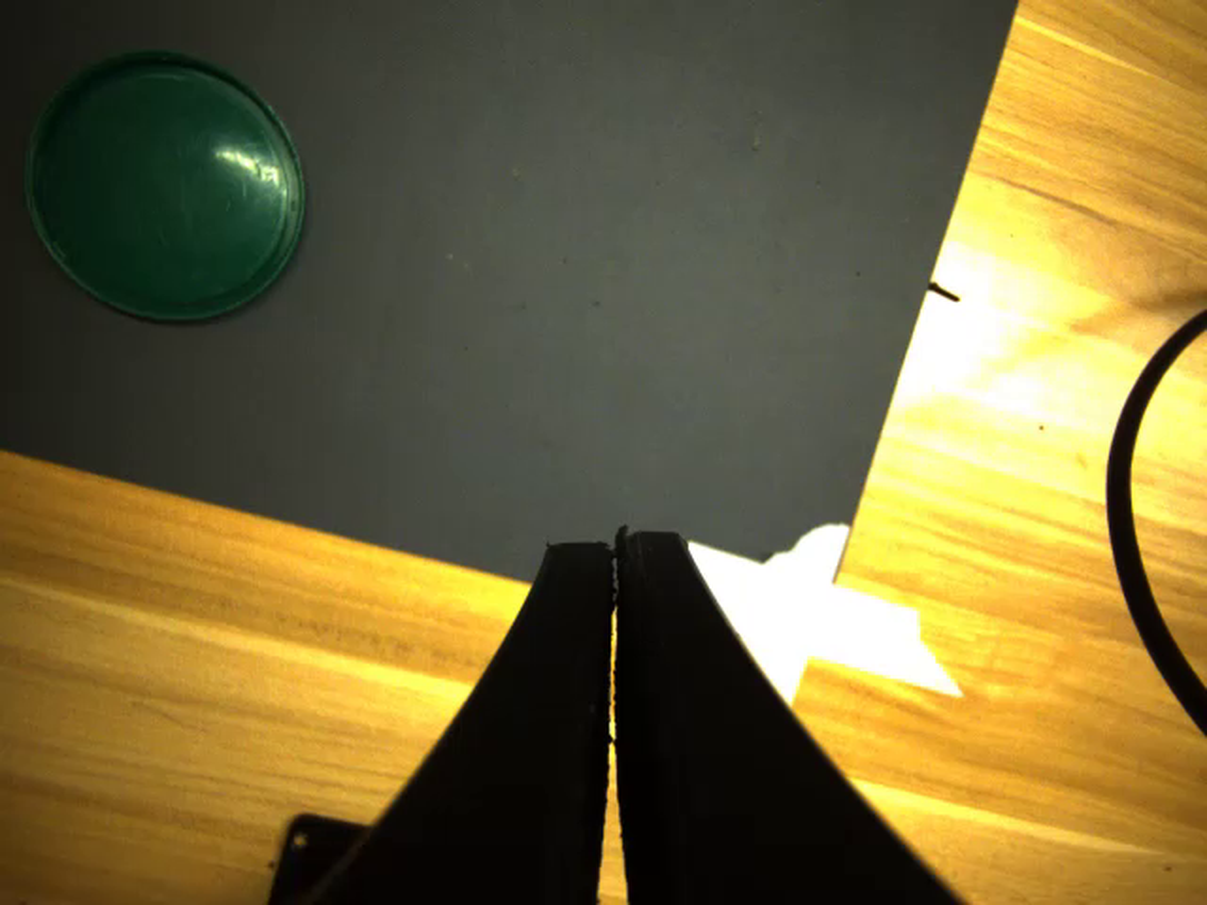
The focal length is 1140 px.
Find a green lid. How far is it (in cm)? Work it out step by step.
Pixel: (165, 193)
Endpoints: (74, 278), (255, 96)
Apparent size = sqrt((255 - 74)**2 + (278 - 96)**2) = 257 px
Real size ~ 8.4 cm
Distance from the camera = focal length * real size / apparent size = 1140 * 8.4 / 257 = 37.3 cm
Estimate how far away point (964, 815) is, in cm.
47.0
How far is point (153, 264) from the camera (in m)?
0.379
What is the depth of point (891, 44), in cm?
43.1
